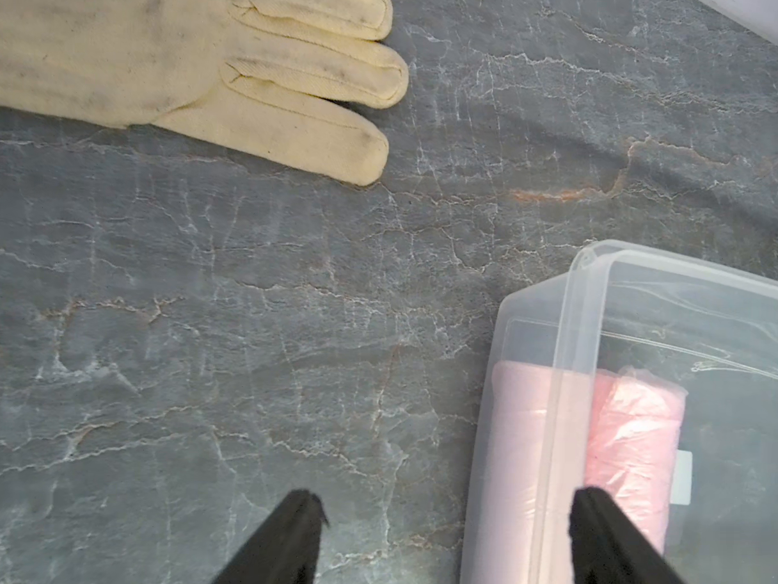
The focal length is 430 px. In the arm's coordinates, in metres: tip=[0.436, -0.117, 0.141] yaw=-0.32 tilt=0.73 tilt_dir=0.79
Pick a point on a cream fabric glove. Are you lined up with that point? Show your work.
Cream fabric glove: at (187, 10)
Going straight down, the gripper lands at: (342, 424)
Gap right in the picture ≈ -0.079 m
Gap up in the picture ≈ 0.178 m
Picture right, in the arm's axes = (cos(yaw), sin(yaw)) = (cos(-0.32), sin(-0.32)) = (0.949, -0.315)
Picture up, in the arm's axes = (-sin(yaw), cos(yaw)) = (0.315, 0.949)
Move = gap right * picture right + gap up * picture up = -0.079 * (0.949, -0.315) + 0.178 * (0.315, 0.949) = (-0.019, 0.194) m
Goal = tip + move = (0.436, -0.117) + (-0.019, 0.194) = (0.417, 0.077) m
Distance to move = sqrt((-0.019)^2 + 0.194^2) = 0.195 m
Lined up (within 0.02 m)? 0.195 >= 0.02, so no
